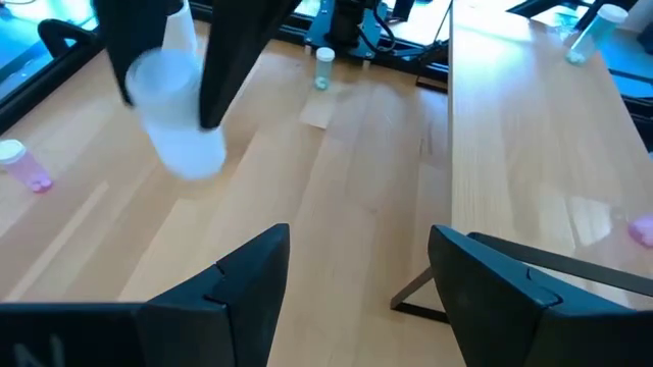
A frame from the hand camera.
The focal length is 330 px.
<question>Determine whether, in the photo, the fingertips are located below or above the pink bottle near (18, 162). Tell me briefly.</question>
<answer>In the photo, the fingertips are below the pink bottle near (18, 162).</answer>
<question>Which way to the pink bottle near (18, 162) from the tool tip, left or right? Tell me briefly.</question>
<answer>The pink bottle near (18, 162) lies to the gripper's left.</answer>
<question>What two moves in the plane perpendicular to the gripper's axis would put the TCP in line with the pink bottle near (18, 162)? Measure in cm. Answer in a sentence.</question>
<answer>It's 33.0 centimeters left and 3.6 centimeters down in the gripper's frame.</answer>
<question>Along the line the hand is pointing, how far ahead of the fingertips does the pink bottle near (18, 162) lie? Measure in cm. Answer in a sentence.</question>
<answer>The approach depth from the fingertips to the pink bottle near (18, 162) is about 22.6 centimeters.</answer>
